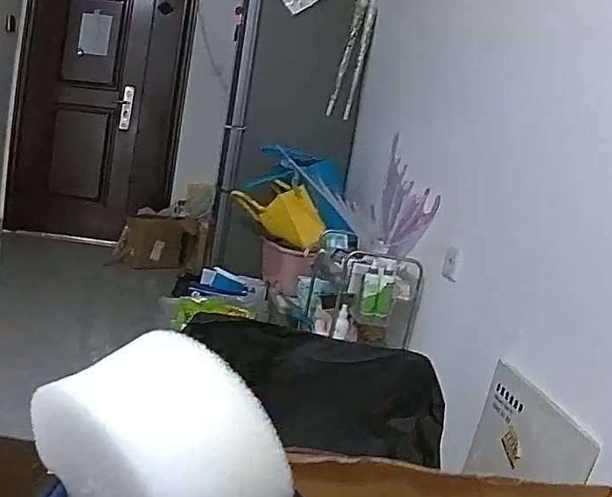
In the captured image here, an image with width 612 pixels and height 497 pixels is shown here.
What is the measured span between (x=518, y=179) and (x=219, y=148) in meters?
3.298

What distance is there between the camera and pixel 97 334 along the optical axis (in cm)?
272.0

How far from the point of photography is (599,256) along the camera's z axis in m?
1.164

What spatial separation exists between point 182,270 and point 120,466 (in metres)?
3.984

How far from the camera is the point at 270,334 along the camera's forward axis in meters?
1.138

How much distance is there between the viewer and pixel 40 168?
429.6cm

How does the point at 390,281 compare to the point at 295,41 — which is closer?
the point at 390,281

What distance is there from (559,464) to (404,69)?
1644mm

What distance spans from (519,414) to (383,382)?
1.302 ft

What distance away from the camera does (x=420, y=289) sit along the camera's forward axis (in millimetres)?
1954

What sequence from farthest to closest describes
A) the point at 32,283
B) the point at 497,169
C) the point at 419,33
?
the point at 32,283 → the point at 419,33 → the point at 497,169

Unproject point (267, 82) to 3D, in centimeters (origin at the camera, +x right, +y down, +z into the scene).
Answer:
(-14.6, -72.5, 279.8)

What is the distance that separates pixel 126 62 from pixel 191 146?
75.2 centimetres

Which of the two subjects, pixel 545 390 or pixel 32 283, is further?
pixel 32 283

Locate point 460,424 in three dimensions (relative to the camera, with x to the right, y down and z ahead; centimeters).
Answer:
(39.5, 42.3, 155.9)

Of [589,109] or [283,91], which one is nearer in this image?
[589,109]

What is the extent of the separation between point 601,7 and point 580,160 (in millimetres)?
328

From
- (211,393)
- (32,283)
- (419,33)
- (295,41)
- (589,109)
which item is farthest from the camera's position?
(32,283)

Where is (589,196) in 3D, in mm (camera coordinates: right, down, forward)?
(569, -114, 1216)

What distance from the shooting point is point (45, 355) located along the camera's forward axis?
2400mm

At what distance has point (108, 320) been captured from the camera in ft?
9.693

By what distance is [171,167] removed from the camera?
451.3 centimetres

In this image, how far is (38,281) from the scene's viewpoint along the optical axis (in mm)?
3321
